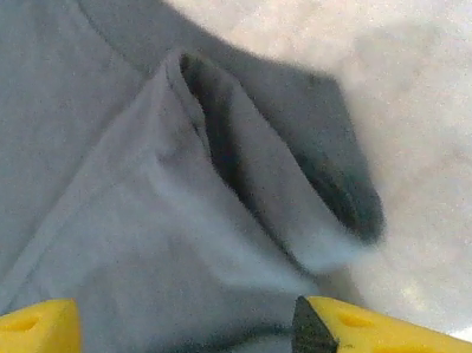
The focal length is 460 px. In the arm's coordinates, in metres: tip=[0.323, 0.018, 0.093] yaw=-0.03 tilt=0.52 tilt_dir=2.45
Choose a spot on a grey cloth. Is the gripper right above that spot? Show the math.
Grey cloth: pixel (10, 155)
Where the gripper would land: (276, 222)
Offset right in the picture ≈ -0.122 m
Offset up in the picture ≈ 0.015 m
Picture right, in the arm's axes = (cos(yaw), sin(yaw)) = (cos(-0.03), sin(-0.03)) = (1.000, -0.030)
Picture up, in the arm's axes = (-sin(yaw), cos(yaw)) = (0.030, 1.000)
Move = offset right × picture right + offset up × picture up = -0.122 × (1.000, -0.030) + 0.015 × (0.030, 1.000) = (-0.122, 0.019) m
Goal = tip + move = (0.323, 0.018) + (-0.122, 0.019) = (0.201, 0.037) m
Length of the move = √((-0.122)² + 0.019²) = 0.123 m
Lined up (within 0.02 m)? 0.123 ≥ 0.02, so no
